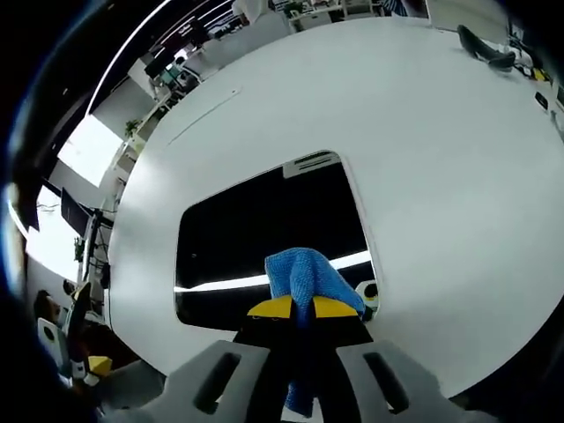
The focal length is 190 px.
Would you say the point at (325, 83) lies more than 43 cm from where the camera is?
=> no
